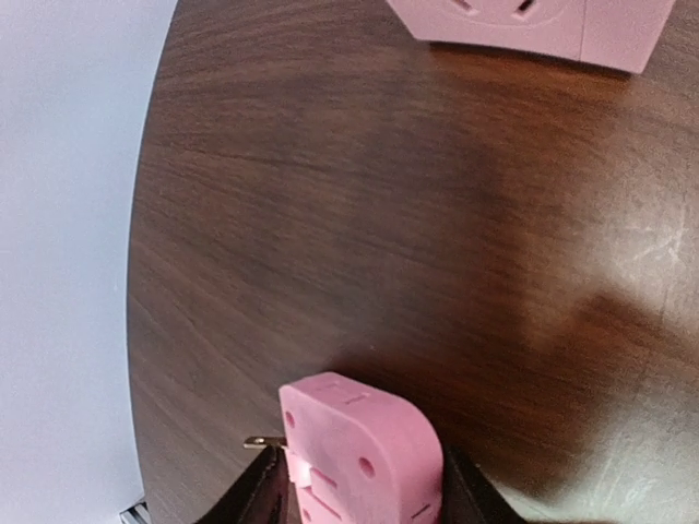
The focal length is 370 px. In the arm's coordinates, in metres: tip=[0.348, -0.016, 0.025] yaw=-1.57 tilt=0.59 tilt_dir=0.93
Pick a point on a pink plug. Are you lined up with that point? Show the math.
Pink plug: at (365, 461)
Spot straight below the gripper: (362, 463)
Error right in the image ~ 0.007 m
Error up in the image ~ 0.010 m
Image right, in the arm's axes = (cos(yaw), sin(yaw)) = (cos(-1.57), sin(-1.57)) = (0.001, -1.000)
Image up, in the arm's axes = (-sin(yaw), cos(yaw)) = (1.000, 0.001)
Move = error right * image right + error up * image up = 0.007 * (0.001, -1.000) + 0.010 * (1.000, 0.001) = (0.010, -0.007) m
Goal = tip + move = (0.348, -0.016) + (0.010, -0.007) = (0.358, -0.023) m
Distance to move = sqrt(0.010**2 + (-0.007)**2) = 0.012 m
Lined up (within 0.02 m)? 0.012 < 0.02, so yes
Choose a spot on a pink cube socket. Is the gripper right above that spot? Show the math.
Pink cube socket: at (609, 33)
Spot straight below the gripper: (362, 463)
Error right in the image ~ 0.058 m
Error up in the image ~ 0.104 m
Image right, in the arm's axes = (cos(yaw), sin(yaw)) = (cos(-1.57), sin(-1.57)) = (0.001, -1.000)
Image up, in the arm's axes = (-sin(yaw), cos(yaw)) = (1.000, 0.001)
Move = error right * image right + error up * image up = 0.058 * (0.001, -1.000) + 0.104 * (1.000, 0.001) = (0.104, -0.058) m
Goal = tip + move = (0.348, -0.016) + (0.104, -0.058) = (0.452, -0.074) m
Distance to move = sqrt(0.104**2 + (-0.058)**2) = 0.119 m
Lined up (within 0.02 m)? 0.119 >= 0.02, so no
